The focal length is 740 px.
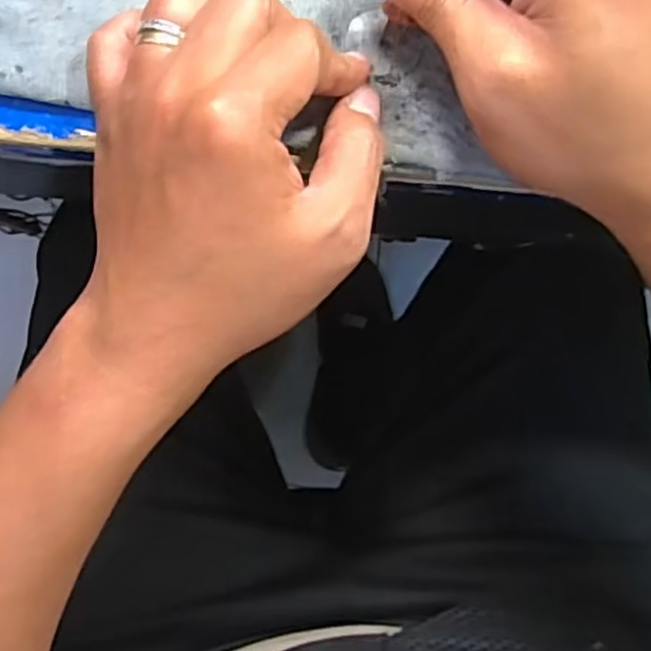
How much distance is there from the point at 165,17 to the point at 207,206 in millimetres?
73

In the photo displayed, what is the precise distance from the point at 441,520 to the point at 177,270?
343mm

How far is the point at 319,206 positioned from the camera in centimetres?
23.7

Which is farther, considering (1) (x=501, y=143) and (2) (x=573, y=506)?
(2) (x=573, y=506)

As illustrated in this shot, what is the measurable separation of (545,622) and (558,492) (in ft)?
0.258

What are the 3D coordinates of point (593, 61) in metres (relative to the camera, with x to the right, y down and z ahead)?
(0.072, -0.074, 0.206)

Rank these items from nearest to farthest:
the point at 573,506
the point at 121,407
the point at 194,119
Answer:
1. the point at 194,119
2. the point at 121,407
3. the point at 573,506

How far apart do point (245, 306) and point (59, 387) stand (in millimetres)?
71

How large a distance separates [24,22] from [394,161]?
0.501 ft

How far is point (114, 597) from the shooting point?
476 mm

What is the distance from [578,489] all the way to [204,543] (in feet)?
0.752

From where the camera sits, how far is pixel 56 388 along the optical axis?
24.9 cm

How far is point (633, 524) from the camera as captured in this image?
0.487 metres

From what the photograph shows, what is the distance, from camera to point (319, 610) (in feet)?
1.545

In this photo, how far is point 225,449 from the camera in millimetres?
510

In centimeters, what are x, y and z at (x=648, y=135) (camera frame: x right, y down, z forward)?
(8.8, -5.5, 21.7)

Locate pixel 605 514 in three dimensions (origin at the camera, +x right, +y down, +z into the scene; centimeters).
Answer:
(15.6, 10.2, 49.4)

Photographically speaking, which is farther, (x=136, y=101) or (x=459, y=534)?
(x=459, y=534)

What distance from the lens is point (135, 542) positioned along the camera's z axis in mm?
483

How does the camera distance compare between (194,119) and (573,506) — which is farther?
(573,506)

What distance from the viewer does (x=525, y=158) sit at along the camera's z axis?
0.765 ft

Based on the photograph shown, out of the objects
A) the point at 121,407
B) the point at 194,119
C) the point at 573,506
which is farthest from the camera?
the point at 573,506

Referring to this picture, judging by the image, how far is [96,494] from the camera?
0.848ft
